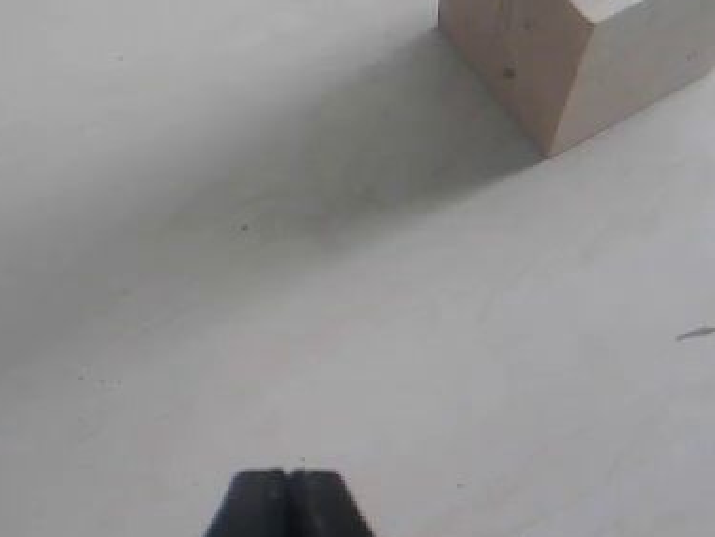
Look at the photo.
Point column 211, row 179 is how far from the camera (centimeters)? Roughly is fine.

About 36 centimeters from the camera.

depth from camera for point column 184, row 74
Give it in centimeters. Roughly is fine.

Approximately 39 centimeters.

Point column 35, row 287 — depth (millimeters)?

Close to 345 millimeters.

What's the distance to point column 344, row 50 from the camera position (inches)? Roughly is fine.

Roughly 15 inches from the viewpoint.

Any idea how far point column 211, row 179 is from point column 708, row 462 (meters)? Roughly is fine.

approx 0.20 meters

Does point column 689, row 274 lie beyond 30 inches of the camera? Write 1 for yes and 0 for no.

0

